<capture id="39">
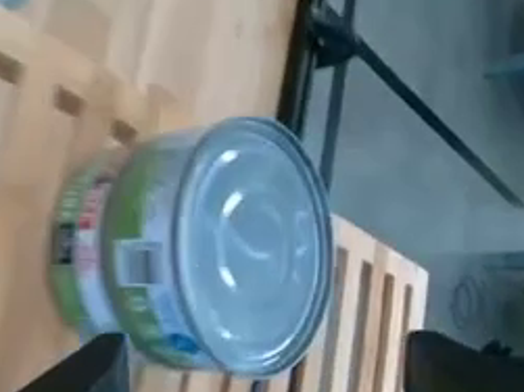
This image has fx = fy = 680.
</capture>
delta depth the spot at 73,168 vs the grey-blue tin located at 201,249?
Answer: ~0.045 m
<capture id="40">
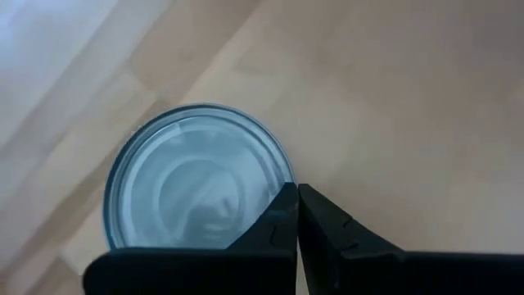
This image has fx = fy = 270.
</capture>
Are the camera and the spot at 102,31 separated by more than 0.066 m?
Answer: Yes
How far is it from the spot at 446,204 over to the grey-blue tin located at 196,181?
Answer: ~0.112 m
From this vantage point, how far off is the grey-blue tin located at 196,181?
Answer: ~0.123 m
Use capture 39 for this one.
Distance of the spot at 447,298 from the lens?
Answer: ~2.782 m
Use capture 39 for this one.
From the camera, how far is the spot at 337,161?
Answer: ~2.179 m
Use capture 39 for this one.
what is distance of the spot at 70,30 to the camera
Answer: ~0.457 m
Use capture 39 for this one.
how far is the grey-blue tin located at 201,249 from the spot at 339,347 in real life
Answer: ~0.194 m
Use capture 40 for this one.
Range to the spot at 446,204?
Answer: ~0.115 m
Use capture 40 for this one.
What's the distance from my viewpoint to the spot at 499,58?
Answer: ~0.120 m
